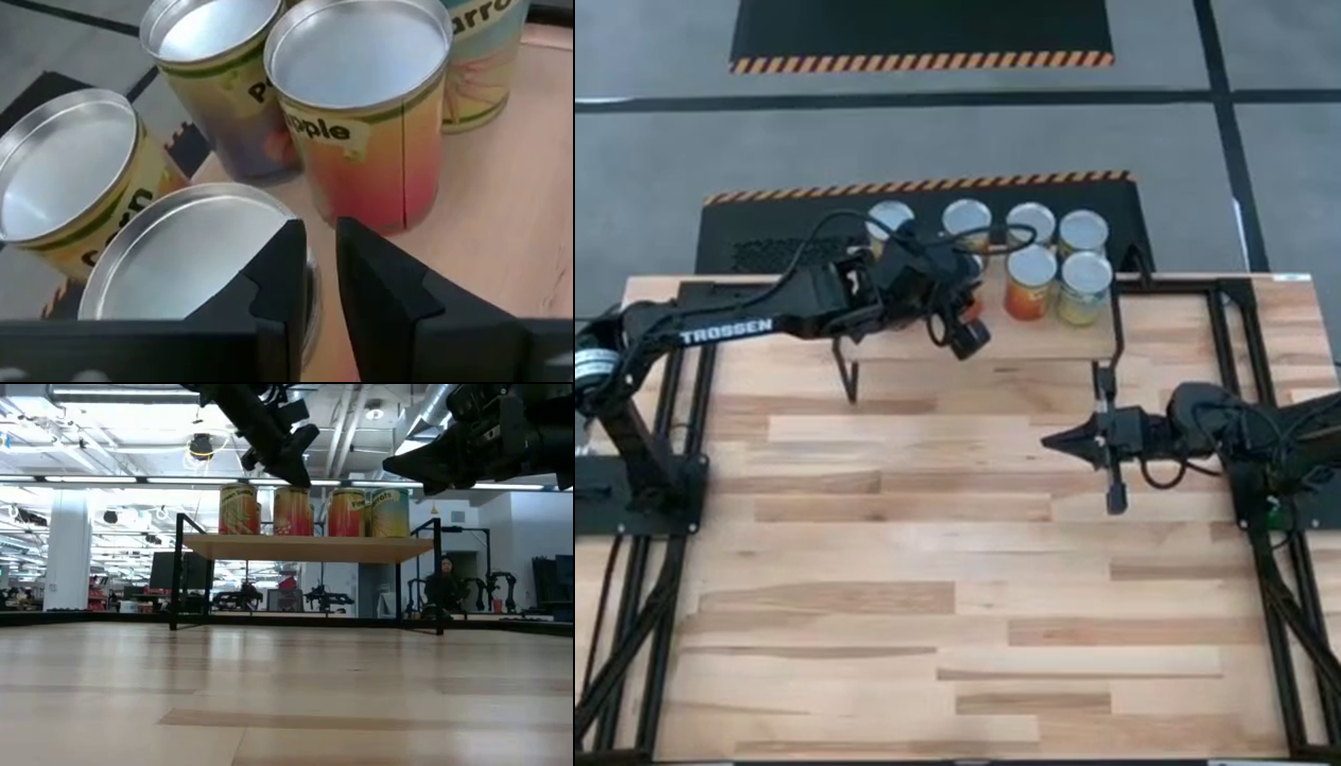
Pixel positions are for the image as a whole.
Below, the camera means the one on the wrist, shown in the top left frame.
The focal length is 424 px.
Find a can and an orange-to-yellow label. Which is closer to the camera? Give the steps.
Can: pixel (184, 257), depth ≈ 13.2 cm
Orange-to-yellow label: pixel (364, 169), depth ≈ 16.0 cm
Comparison: 13.2 < 16.0
Closer to the camera: can
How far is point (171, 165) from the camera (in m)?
0.17
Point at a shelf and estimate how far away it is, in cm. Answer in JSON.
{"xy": [537, 106], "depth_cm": 22.4}
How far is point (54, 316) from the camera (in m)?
1.36
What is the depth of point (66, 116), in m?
0.16
